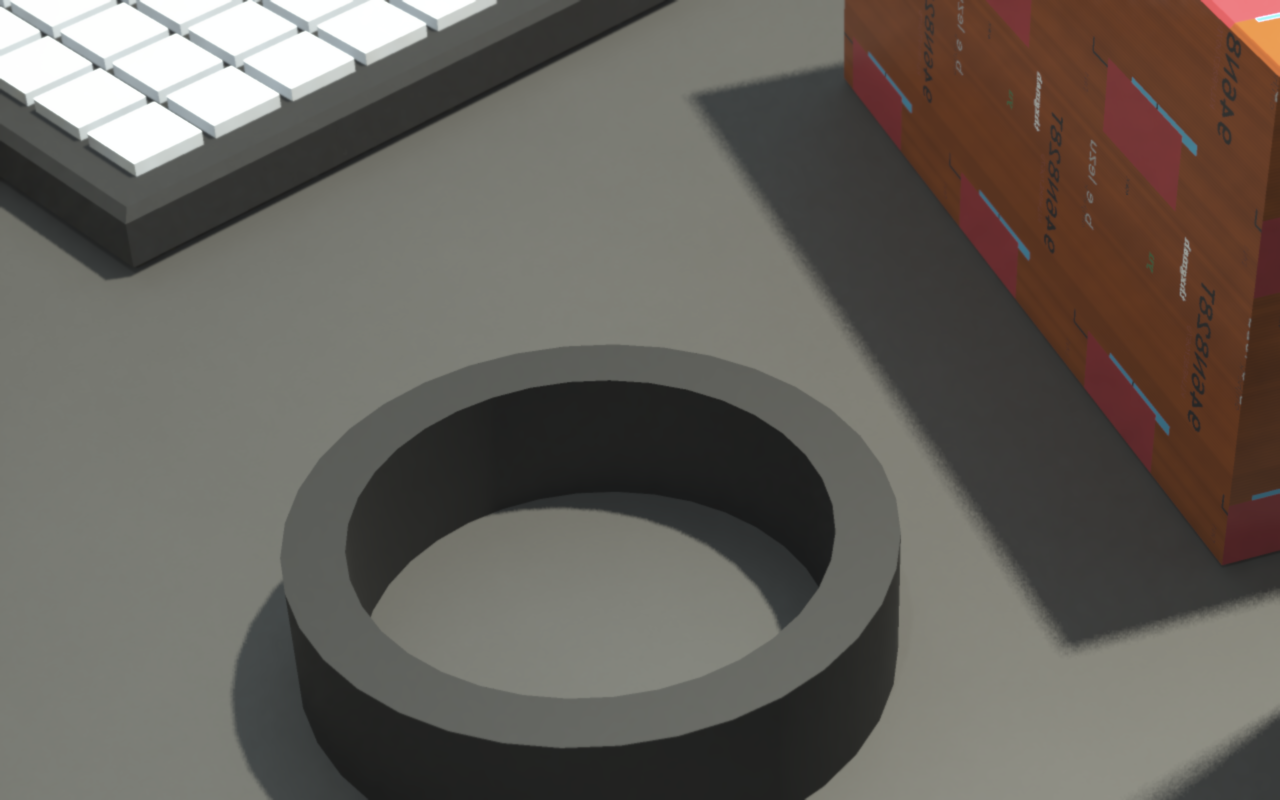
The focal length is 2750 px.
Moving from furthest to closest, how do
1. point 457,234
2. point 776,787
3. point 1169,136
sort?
point 457,234 > point 1169,136 > point 776,787

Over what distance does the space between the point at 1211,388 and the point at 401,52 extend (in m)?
0.201

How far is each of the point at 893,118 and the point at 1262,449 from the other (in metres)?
0.141

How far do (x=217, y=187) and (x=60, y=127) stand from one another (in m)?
0.038

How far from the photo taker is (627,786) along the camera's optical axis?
0.393 metres

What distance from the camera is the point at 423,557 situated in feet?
1.506

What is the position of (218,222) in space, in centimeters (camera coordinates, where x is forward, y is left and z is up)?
(53.7, 8.2, 3.5)

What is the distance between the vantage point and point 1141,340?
45.9cm

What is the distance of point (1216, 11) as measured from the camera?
40.7 cm

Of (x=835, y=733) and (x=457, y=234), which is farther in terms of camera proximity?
(x=457, y=234)

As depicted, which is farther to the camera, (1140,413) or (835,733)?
(1140,413)

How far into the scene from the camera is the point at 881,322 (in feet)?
1.662

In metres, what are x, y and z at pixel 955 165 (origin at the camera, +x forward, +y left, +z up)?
(0.524, -0.060, 0.045)

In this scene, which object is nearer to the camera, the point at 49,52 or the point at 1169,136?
the point at 1169,136

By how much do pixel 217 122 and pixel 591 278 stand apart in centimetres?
8.2

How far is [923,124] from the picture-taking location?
535 millimetres

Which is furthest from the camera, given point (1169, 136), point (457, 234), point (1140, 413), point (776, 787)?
point (457, 234)

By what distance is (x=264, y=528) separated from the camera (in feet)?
1.531

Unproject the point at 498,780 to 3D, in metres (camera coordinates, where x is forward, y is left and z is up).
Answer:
(0.395, 0.020, -0.055)

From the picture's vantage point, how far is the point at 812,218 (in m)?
0.535

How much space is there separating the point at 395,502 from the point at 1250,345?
138 mm

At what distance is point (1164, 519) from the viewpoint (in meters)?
0.459
